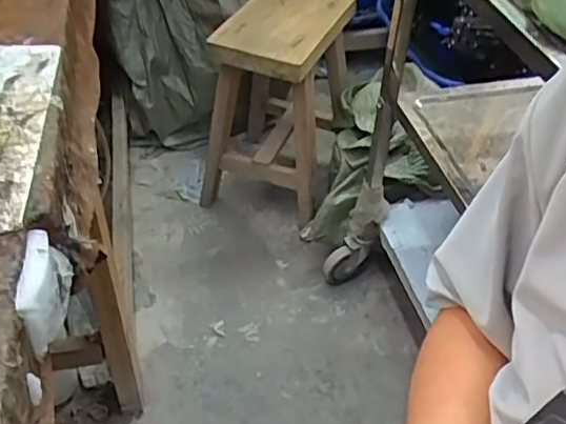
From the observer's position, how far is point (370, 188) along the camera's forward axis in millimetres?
1215

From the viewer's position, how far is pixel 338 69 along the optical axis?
142.8cm

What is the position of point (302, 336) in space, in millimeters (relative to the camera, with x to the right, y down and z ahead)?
(38, 241, 1275)

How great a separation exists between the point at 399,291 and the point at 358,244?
0.15m

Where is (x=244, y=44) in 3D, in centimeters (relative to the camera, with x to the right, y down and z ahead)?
(-7.0, -30.5, 119.1)

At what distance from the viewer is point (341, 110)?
138.4 centimetres

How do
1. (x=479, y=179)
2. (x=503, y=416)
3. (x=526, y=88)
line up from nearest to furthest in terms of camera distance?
(x=503, y=416) < (x=479, y=179) < (x=526, y=88)

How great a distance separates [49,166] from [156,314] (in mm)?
748

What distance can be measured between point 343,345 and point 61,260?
796 mm

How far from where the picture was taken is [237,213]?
149.0 cm

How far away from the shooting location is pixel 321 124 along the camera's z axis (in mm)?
1510

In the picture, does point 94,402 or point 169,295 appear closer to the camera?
point 94,402

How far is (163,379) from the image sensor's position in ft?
3.93

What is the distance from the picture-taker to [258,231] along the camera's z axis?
1.47 metres

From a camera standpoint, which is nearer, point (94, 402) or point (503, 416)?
point (503, 416)

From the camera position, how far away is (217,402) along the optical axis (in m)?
1.17

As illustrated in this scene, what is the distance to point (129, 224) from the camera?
135.1 cm

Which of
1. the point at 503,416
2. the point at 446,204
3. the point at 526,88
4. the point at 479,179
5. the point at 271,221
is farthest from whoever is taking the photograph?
the point at 271,221

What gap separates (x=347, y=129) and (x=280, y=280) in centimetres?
34.4

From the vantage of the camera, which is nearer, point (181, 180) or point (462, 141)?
point (462, 141)

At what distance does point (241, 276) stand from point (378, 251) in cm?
29.2

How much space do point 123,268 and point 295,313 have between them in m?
0.36

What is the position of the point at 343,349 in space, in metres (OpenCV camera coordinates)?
(0.116, 0.265, 1.260)
